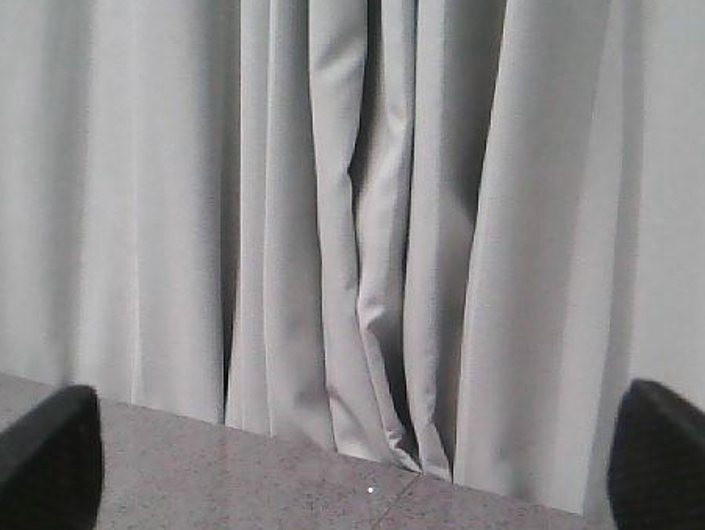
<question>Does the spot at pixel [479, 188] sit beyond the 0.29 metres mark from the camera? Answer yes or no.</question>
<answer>Yes</answer>
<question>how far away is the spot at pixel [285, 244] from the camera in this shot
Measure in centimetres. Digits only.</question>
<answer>67.0</answer>
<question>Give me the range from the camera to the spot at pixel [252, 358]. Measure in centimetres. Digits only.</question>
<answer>71.5</answer>
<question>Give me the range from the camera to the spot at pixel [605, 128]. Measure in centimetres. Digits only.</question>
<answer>58.5</answer>
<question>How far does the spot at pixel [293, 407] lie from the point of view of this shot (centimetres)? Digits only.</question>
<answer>70.3</answer>
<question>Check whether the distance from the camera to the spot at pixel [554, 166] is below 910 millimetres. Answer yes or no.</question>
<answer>Yes</answer>
